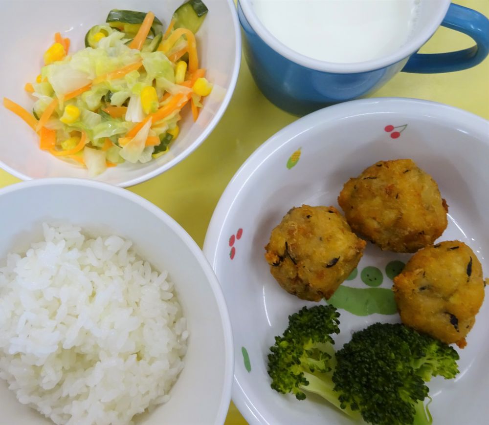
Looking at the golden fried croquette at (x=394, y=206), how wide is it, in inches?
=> To grasp the golden fried croquette at (x=394, y=206), the gripper must open about 1.6 inches.
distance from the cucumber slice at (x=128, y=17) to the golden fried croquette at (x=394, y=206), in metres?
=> A string stretched from the cucumber slice at (x=128, y=17) to the golden fried croquette at (x=394, y=206) would measure 0.153 metres.
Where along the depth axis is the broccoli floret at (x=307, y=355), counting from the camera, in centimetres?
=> Along the camera's viewing axis, the broccoli floret at (x=307, y=355) is 26.8 centimetres out.
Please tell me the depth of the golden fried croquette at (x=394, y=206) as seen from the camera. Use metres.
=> Relative to the camera, the golden fried croquette at (x=394, y=206) sits at a depth of 0.268 metres.
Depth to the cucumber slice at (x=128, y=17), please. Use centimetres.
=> The estimated depth of the cucumber slice at (x=128, y=17) from the camera is 29.5 centimetres.
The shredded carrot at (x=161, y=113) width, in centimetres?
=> Side to side, the width of the shredded carrot at (x=161, y=113) is about 0.4 centimetres.
